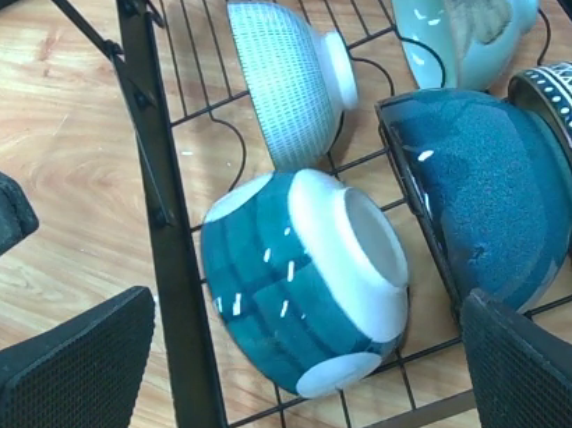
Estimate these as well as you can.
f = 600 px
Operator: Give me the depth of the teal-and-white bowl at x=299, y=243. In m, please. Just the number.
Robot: 0.255
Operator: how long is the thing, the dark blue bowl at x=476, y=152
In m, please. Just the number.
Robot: 0.100
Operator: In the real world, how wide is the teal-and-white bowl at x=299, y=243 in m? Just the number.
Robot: 0.090
